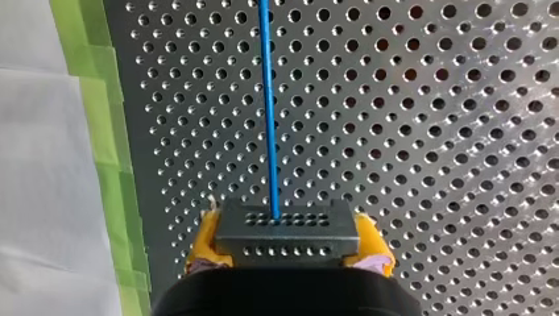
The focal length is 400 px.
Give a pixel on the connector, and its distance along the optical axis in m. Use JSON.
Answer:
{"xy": [288, 228], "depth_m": 0.115}

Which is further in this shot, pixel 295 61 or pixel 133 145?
pixel 133 145

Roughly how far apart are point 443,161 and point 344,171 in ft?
0.24

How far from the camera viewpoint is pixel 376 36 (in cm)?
27.0

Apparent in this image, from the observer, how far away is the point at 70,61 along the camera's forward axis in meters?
0.34

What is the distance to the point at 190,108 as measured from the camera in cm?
33.2

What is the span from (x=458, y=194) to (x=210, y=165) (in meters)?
0.20

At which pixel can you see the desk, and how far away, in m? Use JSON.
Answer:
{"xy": [427, 132], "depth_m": 0.288}

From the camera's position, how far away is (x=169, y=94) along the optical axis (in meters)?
0.33

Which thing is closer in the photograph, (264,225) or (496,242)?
(264,225)

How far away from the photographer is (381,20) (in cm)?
26.5

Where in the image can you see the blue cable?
[269, 111]

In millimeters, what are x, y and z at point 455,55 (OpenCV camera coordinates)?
(115, -75, 262)

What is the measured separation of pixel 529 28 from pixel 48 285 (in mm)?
563

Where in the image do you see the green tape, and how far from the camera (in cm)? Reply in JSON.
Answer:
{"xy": [99, 99], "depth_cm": 35.0}

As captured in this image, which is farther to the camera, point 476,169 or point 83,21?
point 83,21

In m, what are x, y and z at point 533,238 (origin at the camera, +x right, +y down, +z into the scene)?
(0.191, 0.053, 0.302)

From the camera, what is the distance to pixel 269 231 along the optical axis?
4.51 inches

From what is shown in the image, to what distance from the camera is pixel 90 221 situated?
0.42 m

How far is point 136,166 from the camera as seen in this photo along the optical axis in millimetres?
371

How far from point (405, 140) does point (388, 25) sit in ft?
0.27
